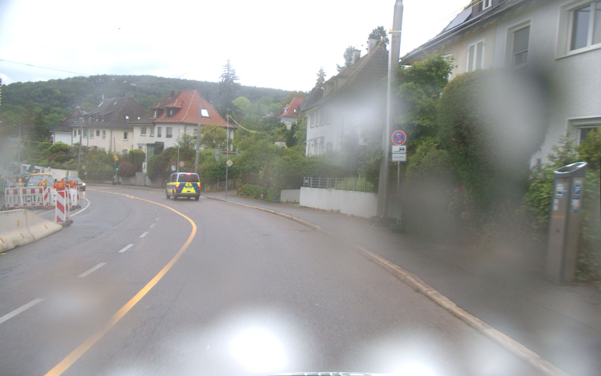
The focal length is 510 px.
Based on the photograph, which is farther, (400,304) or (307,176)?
(307,176)

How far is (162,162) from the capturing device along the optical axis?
60868mm

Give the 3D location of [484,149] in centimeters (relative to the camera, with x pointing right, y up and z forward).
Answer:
(366, 69, 1032)

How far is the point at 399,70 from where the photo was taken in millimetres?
16286

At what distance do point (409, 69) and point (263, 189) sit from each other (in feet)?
72.5

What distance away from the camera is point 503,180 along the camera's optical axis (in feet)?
34.2

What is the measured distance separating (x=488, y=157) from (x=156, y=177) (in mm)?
57168

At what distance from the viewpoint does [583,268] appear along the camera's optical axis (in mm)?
7719

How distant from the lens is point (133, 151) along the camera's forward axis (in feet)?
262

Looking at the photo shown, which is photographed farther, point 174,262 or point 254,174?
point 254,174

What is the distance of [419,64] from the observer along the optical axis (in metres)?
16.7

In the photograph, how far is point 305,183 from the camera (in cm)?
2890

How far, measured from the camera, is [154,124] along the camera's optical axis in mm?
73923

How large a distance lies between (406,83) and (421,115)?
1070 millimetres

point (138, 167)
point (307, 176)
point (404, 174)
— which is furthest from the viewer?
point (138, 167)

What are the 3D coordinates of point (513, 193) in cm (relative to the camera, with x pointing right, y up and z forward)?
(411, -17, 999)

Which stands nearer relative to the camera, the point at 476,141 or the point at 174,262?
the point at 174,262

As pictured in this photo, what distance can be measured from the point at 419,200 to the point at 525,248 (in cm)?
543

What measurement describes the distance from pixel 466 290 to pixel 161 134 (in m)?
70.3

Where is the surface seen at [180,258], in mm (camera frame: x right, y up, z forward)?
(-2545, -1433, 10332)

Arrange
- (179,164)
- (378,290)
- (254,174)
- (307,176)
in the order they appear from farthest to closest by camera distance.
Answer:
(179,164) → (254,174) → (307,176) → (378,290)

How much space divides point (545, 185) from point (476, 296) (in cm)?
274

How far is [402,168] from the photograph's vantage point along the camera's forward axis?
54.9ft
